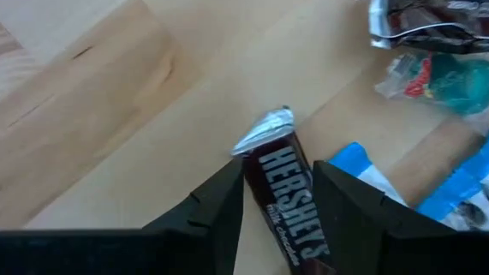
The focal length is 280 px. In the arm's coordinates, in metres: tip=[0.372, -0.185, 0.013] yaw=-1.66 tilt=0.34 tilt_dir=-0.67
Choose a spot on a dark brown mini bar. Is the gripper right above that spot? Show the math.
Dark brown mini bar: at (279, 191)
Going straight down, the gripper lands at: (277, 169)
Error right in the picture ≈ 0.002 m
Error up in the picture ≈ -0.010 m
Picture right, in the arm's axes = (cos(yaw), sin(yaw)) = (cos(-1.66), sin(-1.66)) = (-0.089, -0.996)
Picture up, in the arm's axes = (-sin(yaw), cos(yaw)) = (0.996, -0.089)
Move = error right · picture right + error up · picture up = 0.002 · (-0.089, -0.996) + (-0.010) · (0.996, -0.089) = (-0.010, -0.001) m
Goal = tip + move = (0.372, -0.185) + (-0.010, -0.001) = (0.362, -0.186) m
Distance to move = √((-0.010)² + (-0.001)²) = 0.010 m
Lined up (within 0.02 m)? 0.010 < 0.02, so yes
